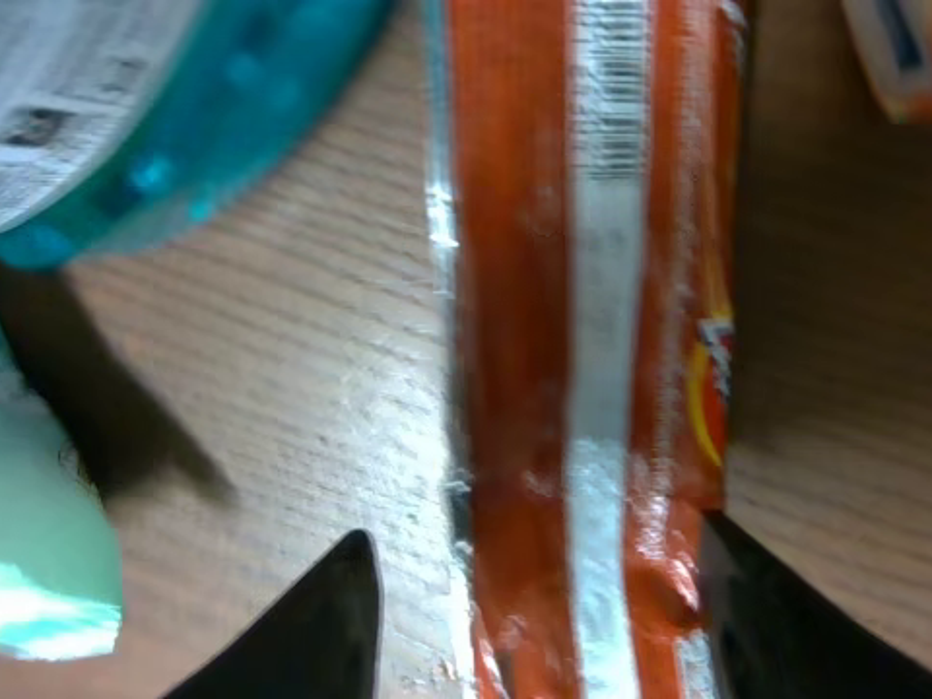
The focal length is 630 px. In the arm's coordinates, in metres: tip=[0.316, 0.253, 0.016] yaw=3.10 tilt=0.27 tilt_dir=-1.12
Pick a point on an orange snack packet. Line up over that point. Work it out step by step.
Orange snack packet: at (585, 389)
Spot straight below the gripper: (522, 565)
Error right in the image: about 0.010 m
Error up in the image: about 0.028 m
Image right, in the arm's axes = (cos(yaw), sin(yaw)) = (cos(3.10), sin(3.10)) = (-0.999, 0.042)
Image up, in the arm's axes = (-sin(yaw), cos(yaw)) = (-0.042, -0.999)
Move = error right * image right + error up * image up = 0.010 * (-0.999, 0.042) + 0.028 * (-0.042, -0.999) = (-0.011, -0.028) m
Goal = tip + move = (0.316, 0.253) + (-0.011, -0.028) = (0.305, 0.225) m
Distance to move = sqrt((-0.011)^2 + (-0.028)^2) = 0.030 m
Already lined up (within 0.02 m)? 0.030 >= 0.02, so no
